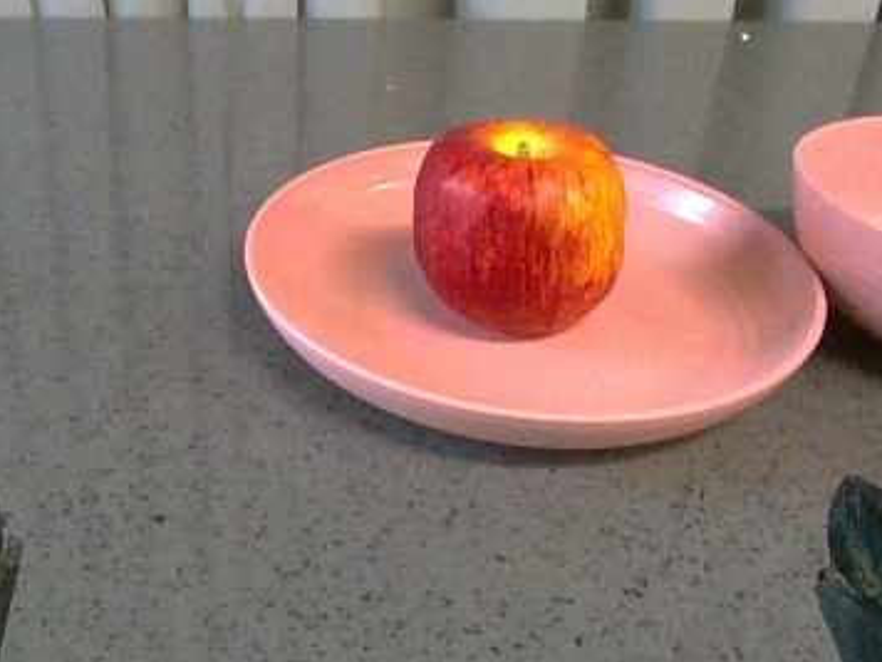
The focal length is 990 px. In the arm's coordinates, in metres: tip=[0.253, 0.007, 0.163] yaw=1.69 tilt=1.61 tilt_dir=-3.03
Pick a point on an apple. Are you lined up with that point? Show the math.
Apple: at (519, 224)
Where the gripper would land, going straight down: below the image
Error right in the image: about 0.057 m
Error up in the image: about 0.190 m
Image right, in the arm's axes = (cos(yaw), sin(yaw)) = (cos(1.69), sin(1.69)) = (-0.119, 0.993)
Image up, in the arm's axes = (-sin(yaw), cos(yaw)) = (-0.993, -0.119)
Move = error right * image right + error up * image up = 0.057 * (-0.119, 0.993) + 0.190 * (-0.993, -0.119) = (-0.195, 0.034) m
New position = tip + move = (0.253, 0.007) + (-0.195, 0.034) = (0.058, 0.041) m
Distance to move = sqrt((-0.195)^2 + 0.034^2) = 0.198 m
Lined up (within 0.02 m)? 0.198 >= 0.02, so no
